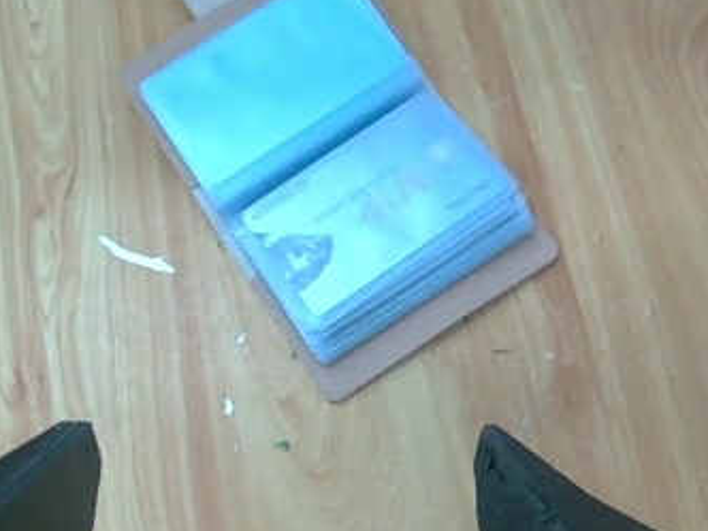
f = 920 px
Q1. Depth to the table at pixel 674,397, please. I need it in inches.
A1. 13.1

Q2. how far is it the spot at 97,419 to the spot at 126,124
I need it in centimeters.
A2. 12.2

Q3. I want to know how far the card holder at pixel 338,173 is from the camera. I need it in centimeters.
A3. 34.8

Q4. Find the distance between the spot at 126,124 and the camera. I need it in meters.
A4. 0.377

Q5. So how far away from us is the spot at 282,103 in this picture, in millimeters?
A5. 358

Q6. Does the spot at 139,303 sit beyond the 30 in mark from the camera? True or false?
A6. false

